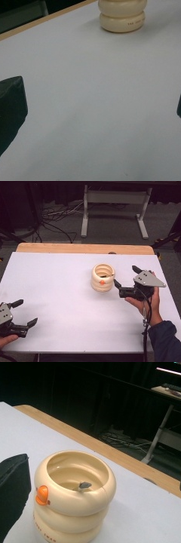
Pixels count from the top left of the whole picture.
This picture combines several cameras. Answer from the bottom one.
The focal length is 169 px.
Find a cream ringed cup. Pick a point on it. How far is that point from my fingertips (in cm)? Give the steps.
Where the fingertips would meet: pixel (103, 462), depth ≈ 11.2 cm
Cream ringed cup: pixel (74, 492), depth ≈ 18.0 cm
Ahead = object depth - fingertip depth = 18.0 - 11.2 = 6.8 cm
Right of the fingertips ≈ -2.4 cm
Down from the fingertips ≈ 3.7 cm
Distance = sqrt(ahead^2 + right^2 + down^2) = sqrt(6.8^2 + (-2.4)^2 + 3.7^2) = 8.1 cm
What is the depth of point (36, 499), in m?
0.184
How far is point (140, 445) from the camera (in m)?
2.090
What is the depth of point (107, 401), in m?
1.710
